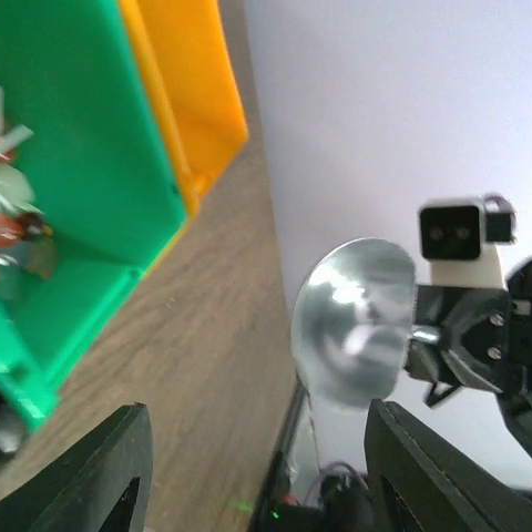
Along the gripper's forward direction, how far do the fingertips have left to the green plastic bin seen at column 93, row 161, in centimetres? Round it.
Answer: 12cm
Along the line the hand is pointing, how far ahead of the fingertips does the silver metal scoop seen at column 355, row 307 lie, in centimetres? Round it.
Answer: 10cm
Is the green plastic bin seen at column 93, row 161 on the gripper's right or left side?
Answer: left
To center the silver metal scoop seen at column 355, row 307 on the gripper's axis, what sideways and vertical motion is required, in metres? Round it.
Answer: right: 0.04m, down: 0.03m
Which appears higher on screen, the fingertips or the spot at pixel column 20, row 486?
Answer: the fingertips
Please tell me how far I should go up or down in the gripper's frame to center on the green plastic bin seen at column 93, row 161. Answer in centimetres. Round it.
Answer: up: 3cm
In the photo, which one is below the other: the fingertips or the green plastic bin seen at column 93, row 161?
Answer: the fingertips
